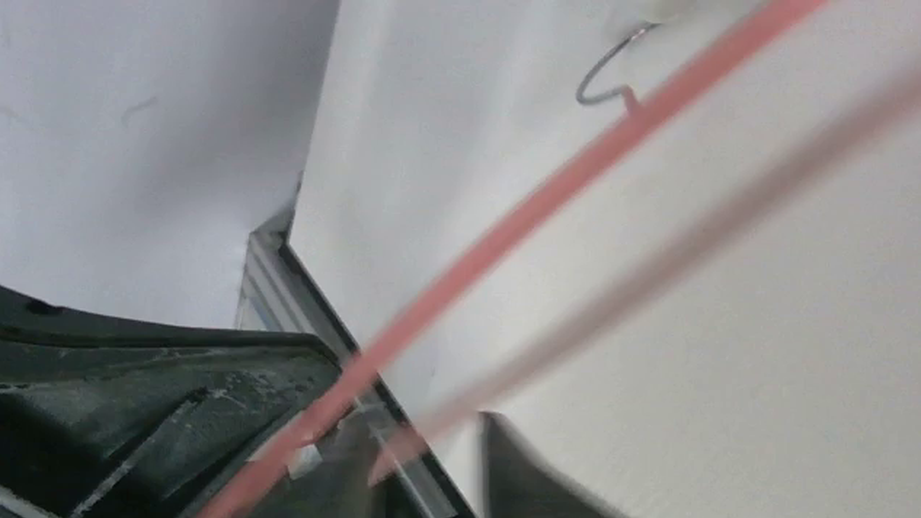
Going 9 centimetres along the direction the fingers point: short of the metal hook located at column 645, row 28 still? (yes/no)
yes
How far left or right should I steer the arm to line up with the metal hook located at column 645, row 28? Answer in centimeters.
right 9.1 centimetres
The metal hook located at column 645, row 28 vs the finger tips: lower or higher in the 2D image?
higher
